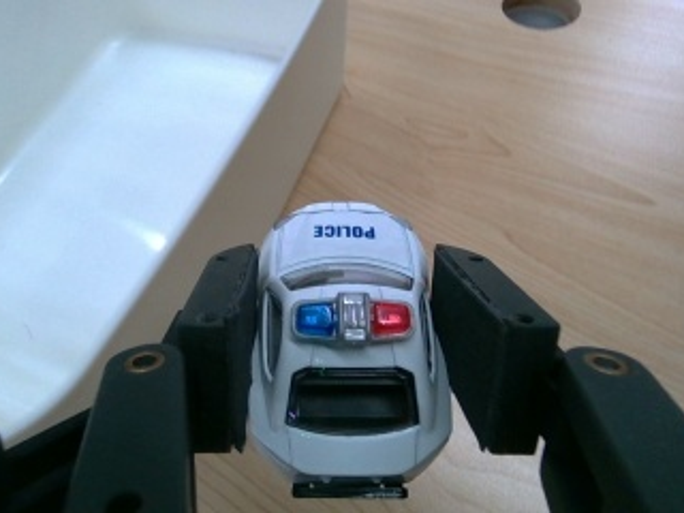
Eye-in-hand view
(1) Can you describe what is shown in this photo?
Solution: A black two-fingered gripper is holding a white toy police car with a blue and red light bar. To the left is a white open container, and beneath everything is a light wood-grain surface with a round hole near the top right.
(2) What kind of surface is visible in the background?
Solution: It is a light brown surface with a wood-grain pattern.
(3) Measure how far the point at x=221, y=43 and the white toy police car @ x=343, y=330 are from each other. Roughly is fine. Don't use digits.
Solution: Twenty-nine centimetres.
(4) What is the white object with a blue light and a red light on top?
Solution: A toy police car
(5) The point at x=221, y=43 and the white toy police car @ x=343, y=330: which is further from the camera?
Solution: The point at x=221, y=43.
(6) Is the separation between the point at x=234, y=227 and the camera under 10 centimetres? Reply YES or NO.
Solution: NO.
